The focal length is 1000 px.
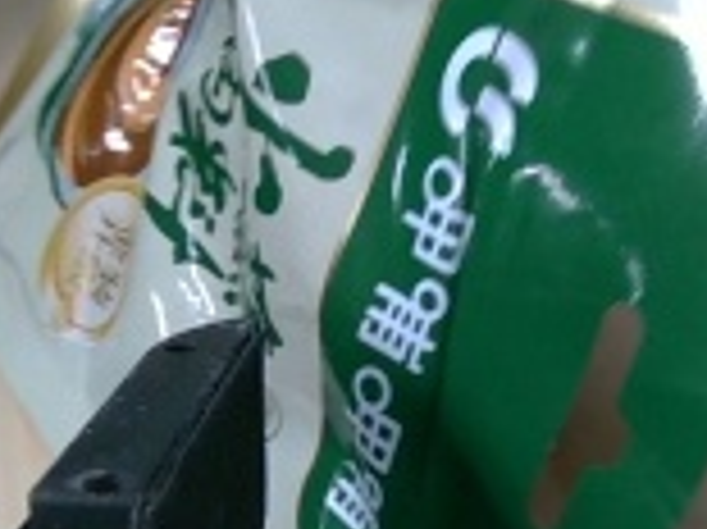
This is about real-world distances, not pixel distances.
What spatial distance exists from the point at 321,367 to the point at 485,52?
0.037 metres

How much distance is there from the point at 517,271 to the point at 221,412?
33mm

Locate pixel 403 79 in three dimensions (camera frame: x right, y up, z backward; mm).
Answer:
(6, 20, -109)

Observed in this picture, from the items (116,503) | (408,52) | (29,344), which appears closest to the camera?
(116,503)

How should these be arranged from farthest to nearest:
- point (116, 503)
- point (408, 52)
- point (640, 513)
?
1. point (408, 52)
2. point (640, 513)
3. point (116, 503)

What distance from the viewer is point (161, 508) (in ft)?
0.226

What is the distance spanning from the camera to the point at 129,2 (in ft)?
0.575

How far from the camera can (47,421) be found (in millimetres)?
187

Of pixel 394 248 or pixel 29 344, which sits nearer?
pixel 394 248

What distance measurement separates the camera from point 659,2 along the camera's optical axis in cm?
8.9

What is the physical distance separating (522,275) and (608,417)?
0.016 m

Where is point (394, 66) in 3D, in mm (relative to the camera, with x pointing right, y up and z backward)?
(5, 22, -110)

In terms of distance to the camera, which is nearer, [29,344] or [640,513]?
[640,513]

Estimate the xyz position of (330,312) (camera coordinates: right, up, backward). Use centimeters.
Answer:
(-0.2, -0.5, -10.8)

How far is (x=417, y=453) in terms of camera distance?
106 millimetres

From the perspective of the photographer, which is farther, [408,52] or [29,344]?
[29,344]

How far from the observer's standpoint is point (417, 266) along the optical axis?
0.106 meters

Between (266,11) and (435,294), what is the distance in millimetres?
43

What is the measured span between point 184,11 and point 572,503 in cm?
10.5

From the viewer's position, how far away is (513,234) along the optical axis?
0.098 metres

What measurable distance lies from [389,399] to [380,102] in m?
0.033

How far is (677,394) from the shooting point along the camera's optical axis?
0.285 feet

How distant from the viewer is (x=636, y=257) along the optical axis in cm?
8.9
